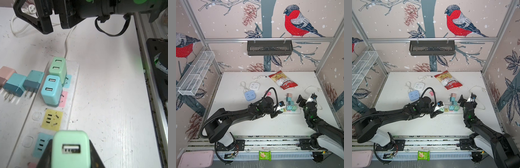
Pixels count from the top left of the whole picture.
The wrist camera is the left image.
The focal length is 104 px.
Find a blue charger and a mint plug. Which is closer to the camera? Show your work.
Blue charger: pixel (51, 90), depth ≈ 17.4 cm
Mint plug: pixel (70, 148), depth ≈ 6.8 cm
Comparison: 6.8 < 17.4
Answer: mint plug
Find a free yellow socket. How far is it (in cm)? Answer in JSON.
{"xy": [52, 119], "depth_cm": 19.4}
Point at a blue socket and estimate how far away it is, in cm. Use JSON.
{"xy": [41, 145], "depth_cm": 17.5}
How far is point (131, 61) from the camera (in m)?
0.295
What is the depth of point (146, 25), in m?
0.371
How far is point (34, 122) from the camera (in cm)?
19.3
